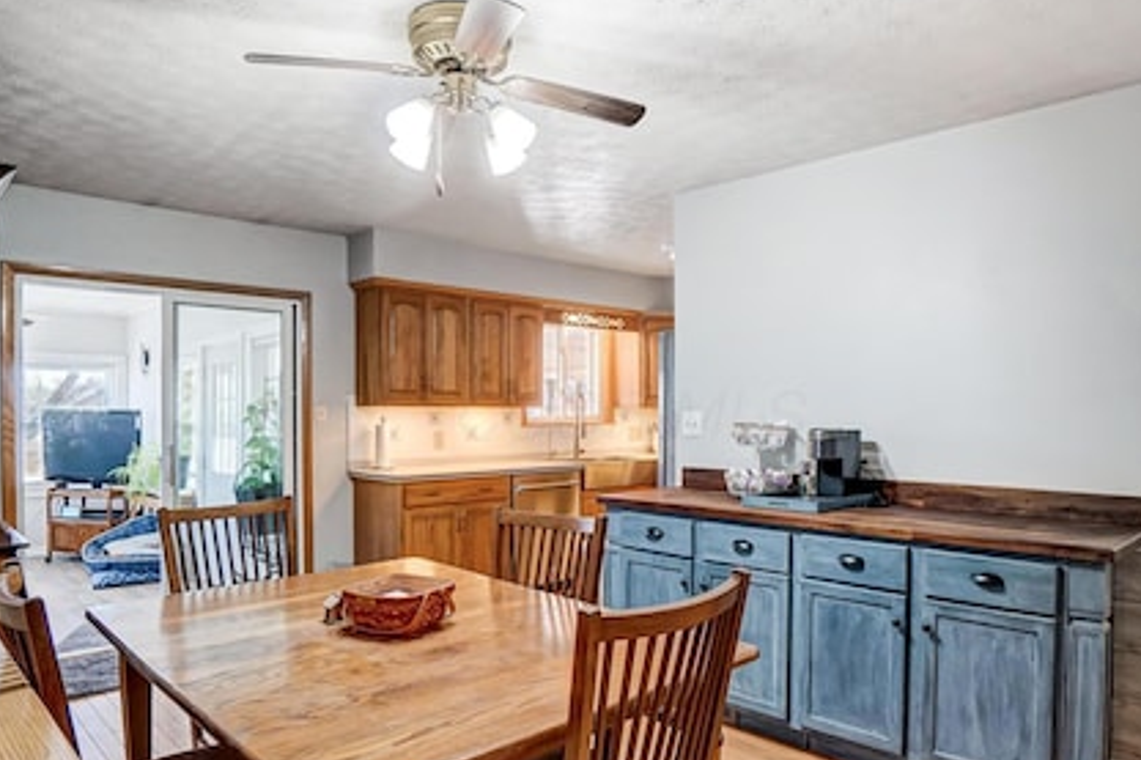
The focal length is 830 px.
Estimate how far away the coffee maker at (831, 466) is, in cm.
332.8
